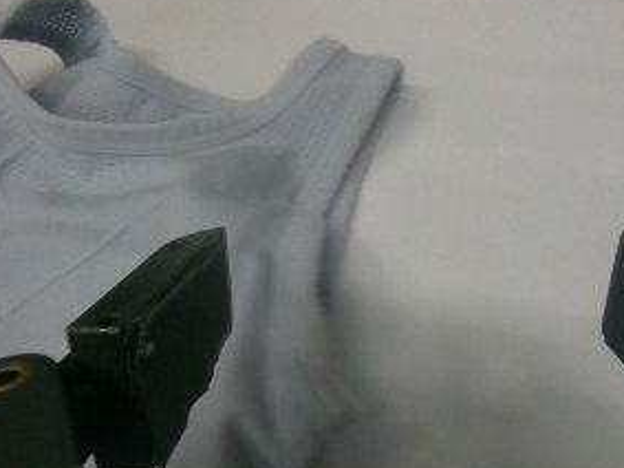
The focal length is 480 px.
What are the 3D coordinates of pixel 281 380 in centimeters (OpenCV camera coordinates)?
(-1.1, 5.2, 17.4)

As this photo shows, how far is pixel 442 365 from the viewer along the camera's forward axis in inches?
6.60

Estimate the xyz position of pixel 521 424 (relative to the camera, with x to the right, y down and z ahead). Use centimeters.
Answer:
(6.9, 6.3, 15.0)

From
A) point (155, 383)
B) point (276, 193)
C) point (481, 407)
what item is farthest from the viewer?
point (276, 193)

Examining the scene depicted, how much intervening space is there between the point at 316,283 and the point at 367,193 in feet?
0.17

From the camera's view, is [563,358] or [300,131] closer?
[563,358]

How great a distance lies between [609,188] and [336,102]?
0.14m

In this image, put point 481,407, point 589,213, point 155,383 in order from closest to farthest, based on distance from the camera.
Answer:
point 155,383
point 481,407
point 589,213

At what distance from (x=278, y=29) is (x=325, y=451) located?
262 mm

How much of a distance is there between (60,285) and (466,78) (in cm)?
22.1

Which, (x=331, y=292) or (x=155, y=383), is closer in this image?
(x=155, y=383)

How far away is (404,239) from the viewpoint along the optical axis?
203 millimetres

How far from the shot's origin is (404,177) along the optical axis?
0.22 m

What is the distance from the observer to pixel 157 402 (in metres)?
0.07

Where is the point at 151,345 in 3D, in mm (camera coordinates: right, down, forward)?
(-22, 15, 70)

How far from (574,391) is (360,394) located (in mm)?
73

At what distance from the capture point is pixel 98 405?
70mm

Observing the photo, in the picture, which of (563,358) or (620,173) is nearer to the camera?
(563,358)

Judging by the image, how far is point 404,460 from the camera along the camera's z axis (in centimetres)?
15.2

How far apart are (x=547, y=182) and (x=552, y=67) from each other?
3.44 inches

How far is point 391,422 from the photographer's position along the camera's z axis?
0.16 metres

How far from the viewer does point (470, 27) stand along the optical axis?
286 mm

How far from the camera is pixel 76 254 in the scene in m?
0.21
